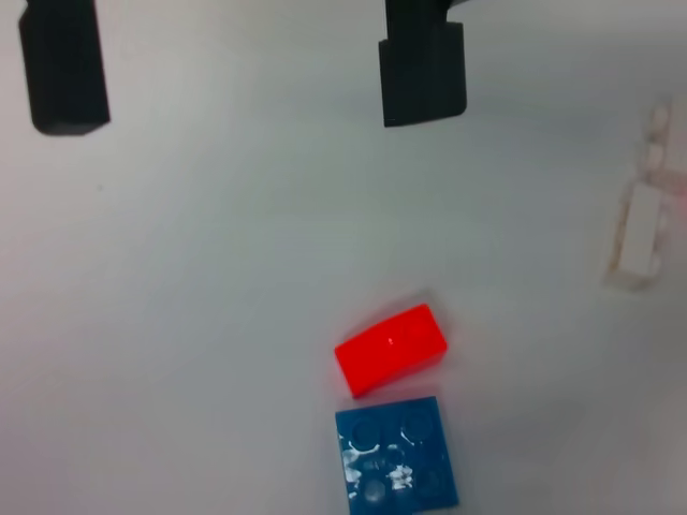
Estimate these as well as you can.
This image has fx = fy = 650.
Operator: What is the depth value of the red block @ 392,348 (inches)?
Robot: The red block @ 392,348 sits about 7.6 inches away.
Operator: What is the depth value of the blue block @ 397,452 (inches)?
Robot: The blue block @ 397,452 sits about 7.4 inches away.
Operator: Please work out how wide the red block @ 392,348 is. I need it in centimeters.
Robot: Maybe 1.8 centimeters.
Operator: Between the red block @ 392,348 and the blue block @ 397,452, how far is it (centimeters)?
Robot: Somewhere around 3.0 centimeters.
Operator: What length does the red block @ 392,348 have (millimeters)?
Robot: around 32 millimeters
